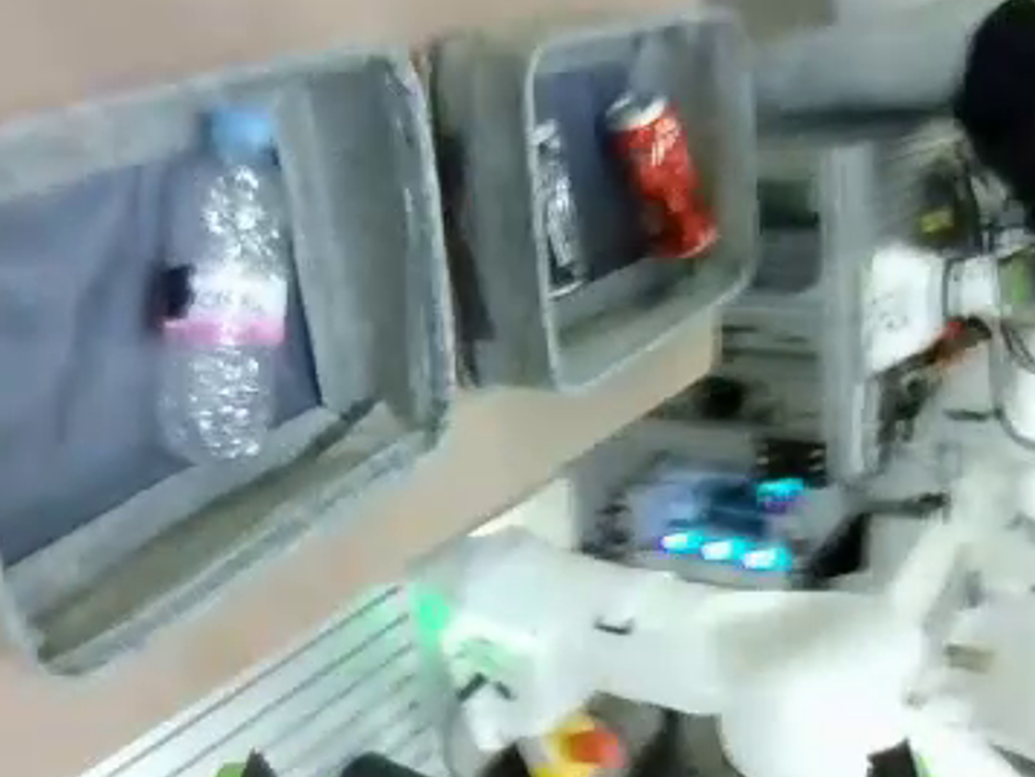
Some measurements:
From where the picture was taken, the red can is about 0.736 metres away.
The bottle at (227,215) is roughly 0.057 metres across.
